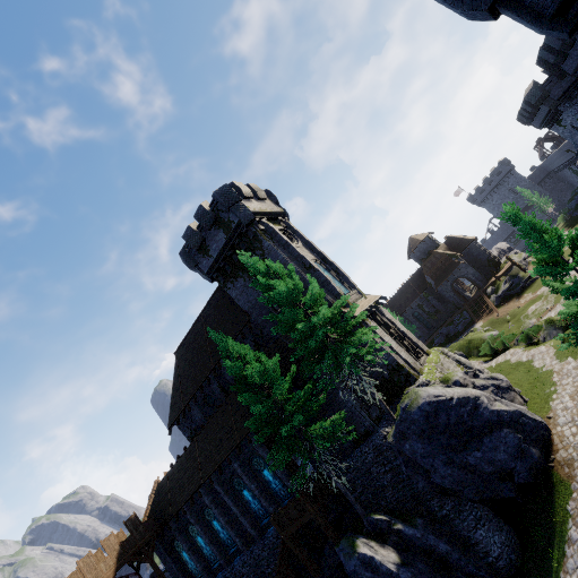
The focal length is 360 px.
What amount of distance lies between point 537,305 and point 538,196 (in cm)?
4311

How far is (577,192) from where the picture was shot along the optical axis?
62146mm

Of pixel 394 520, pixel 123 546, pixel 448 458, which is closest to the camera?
pixel 448 458

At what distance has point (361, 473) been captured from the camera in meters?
23.2

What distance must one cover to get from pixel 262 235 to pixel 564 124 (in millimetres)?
37484

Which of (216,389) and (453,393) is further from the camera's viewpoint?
(216,389)

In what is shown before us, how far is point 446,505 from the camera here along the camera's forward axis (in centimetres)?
1988

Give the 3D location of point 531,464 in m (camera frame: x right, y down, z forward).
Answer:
(11.62, 8.36, 18.00)

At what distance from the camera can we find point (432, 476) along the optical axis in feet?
62.3

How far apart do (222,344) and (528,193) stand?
77.0m

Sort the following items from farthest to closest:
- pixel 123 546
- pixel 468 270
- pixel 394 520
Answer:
1. pixel 468 270
2. pixel 123 546
3. pixel 394 520

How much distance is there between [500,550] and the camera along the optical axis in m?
18.7

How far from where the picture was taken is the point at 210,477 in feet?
97.8

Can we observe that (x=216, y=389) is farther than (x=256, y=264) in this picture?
Yes

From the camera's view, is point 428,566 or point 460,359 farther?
point 460,359

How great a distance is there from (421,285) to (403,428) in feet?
158

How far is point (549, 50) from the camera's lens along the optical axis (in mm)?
25185

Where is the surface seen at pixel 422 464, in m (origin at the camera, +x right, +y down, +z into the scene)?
(6.74, 8.81, 18.99)

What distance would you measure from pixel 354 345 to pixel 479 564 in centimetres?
1222

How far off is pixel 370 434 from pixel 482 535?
6.99 meters

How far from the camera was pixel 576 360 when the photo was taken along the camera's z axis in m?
21.7

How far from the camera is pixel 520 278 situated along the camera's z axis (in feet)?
166

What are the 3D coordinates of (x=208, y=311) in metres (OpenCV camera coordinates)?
(-7.70, 2.04, 34.72)
